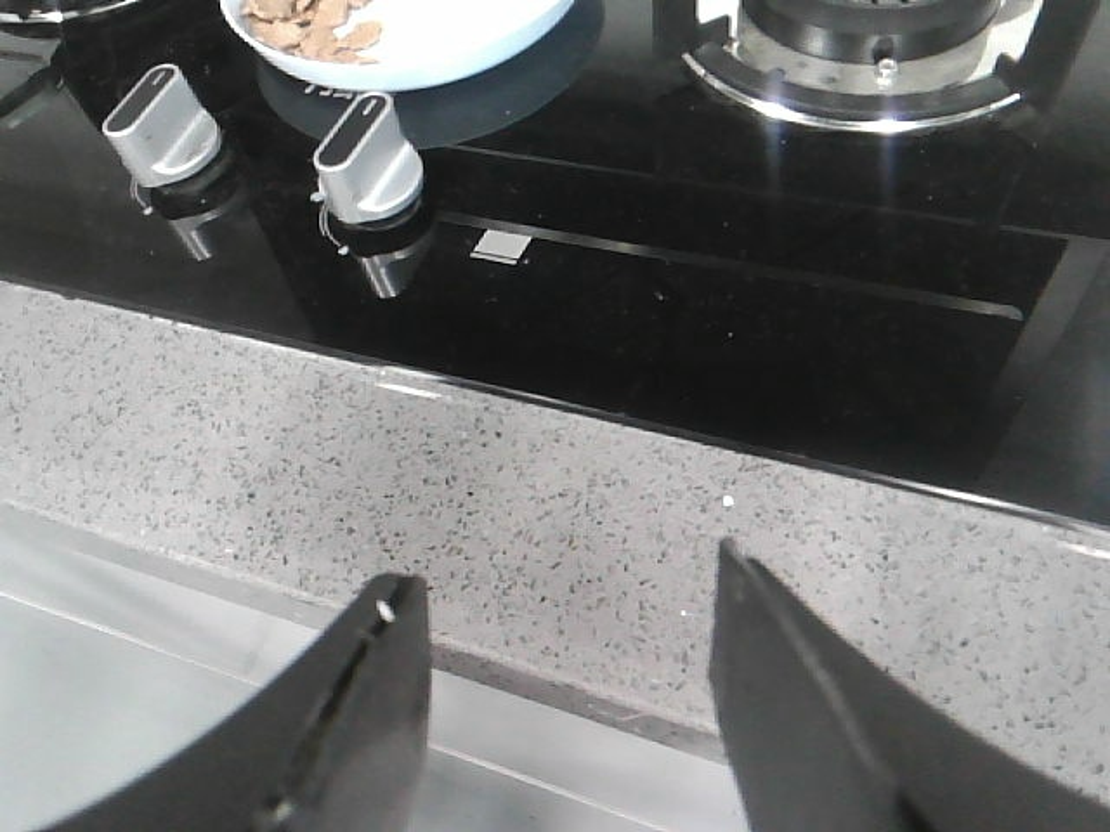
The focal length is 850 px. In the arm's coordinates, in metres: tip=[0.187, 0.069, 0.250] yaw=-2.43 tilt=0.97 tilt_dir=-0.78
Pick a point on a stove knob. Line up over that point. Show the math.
Stove knob: pixel (160, 129)
Going straight down, the gripper lands at: (633, 810)
Error right in the image ≈ -0.173 m
Error up in the image ≈ 0.250 m
Image right, in the arm's axes = (cos(yaw), sin(yaw)) = (cos(-2.43), sin(-2.43)) = (-0.757, -0.653)
Image up, in the arm's axes = (-sin(yaw), cos(yaw)) = (0.653, -0.757)
Move = error right × image right + error up × image up = -0.173 × (-0.757, -0.653) + 0.250 × (0.653, -0.757) = (0.294, -0.076) m
Goal = tip + move = (0.187, 0.069) + (0.294, -0.076) = (0.481, -0.007) m
Distance to move = √(0.294² + (-0.076)²) = 0.304 m
Lined up to begin with (within 0.02 m)? 0.304 ≥ 0.02, so no
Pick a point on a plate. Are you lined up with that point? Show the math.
Plate: pixel (437, 42)
Going straight down, the gripper lands at: (633, 810)
Error right in the image ≈ -0.069 m
Error up in the image ≈ 0.324 m
Image right, in the arm's axes = (cos(yaw), sin(yaw)) = (cos(-2.43), sin(-2.43)) = (-0.757, -0.653)
Image up, in the arm's axes = (-sin(yaw), cos(yaw)) = (0.653, -0.757)
Move = error right × image right + error up × image up = -0.069 × (-0.757, -0.653) + 0.324 × (0.653, -0.757) = (0.264, -0.200) m
Goal = tip + move = (0.187, 0.069) + (0.264, -0.200) = (0.451, -0.131) m
Distance to move = √(0.264² + (-0.200)²) = 0.331 m
Lined up (within 0.02 m)? 0.331 ≥ 0.02, so no
